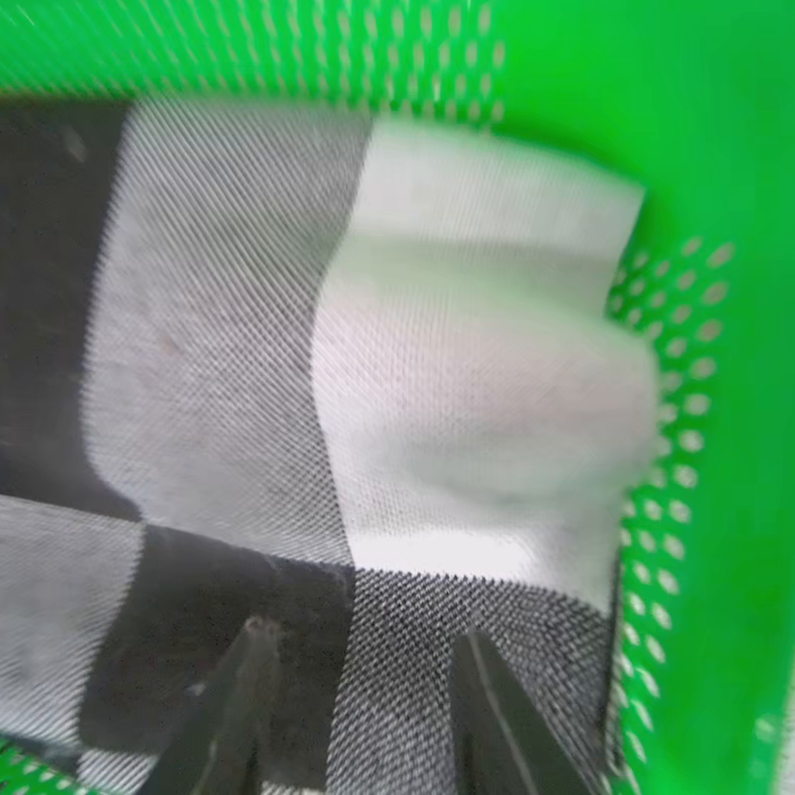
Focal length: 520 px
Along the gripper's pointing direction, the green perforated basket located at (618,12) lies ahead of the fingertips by 2.9 in.
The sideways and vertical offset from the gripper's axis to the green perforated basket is 2.2 in right and 3.8 in up.
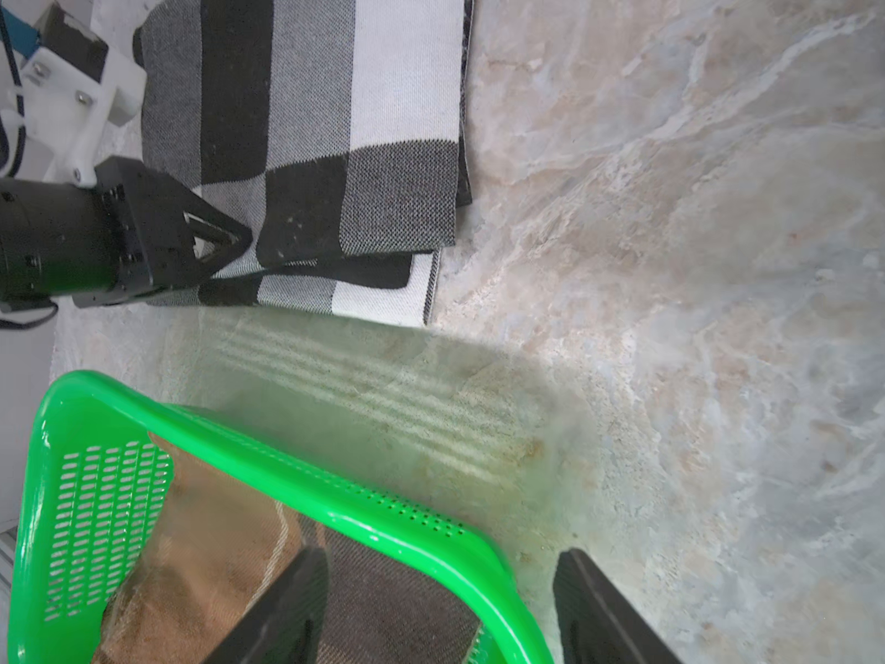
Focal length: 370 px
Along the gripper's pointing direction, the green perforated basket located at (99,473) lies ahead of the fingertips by 6.1 in.
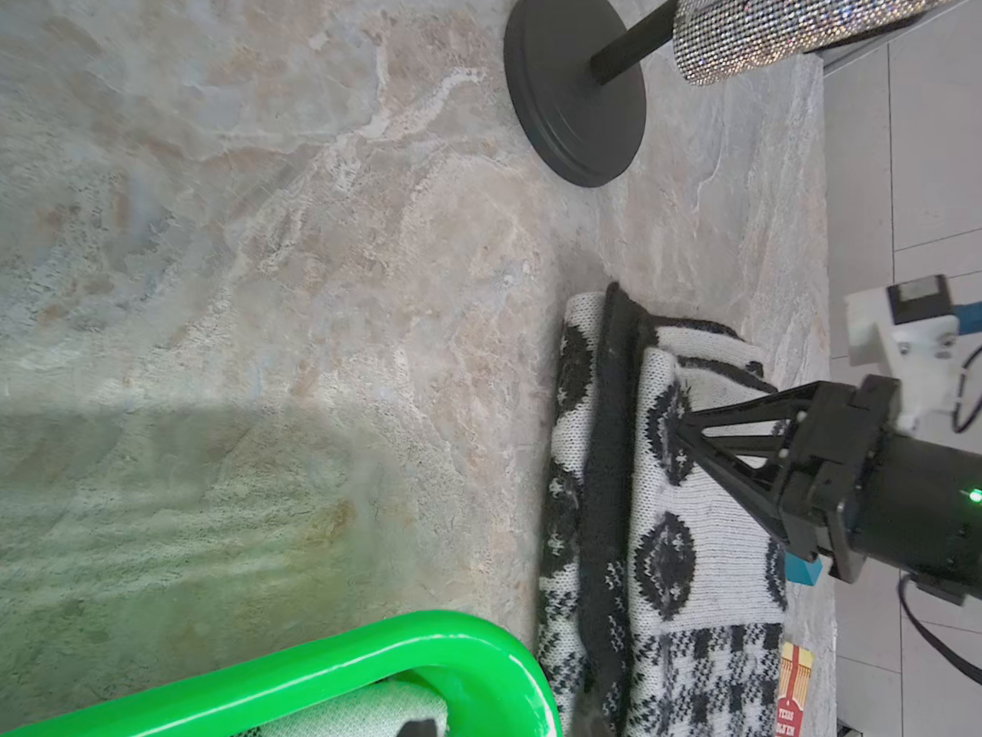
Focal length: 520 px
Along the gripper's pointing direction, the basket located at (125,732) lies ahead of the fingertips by 0.6 in.
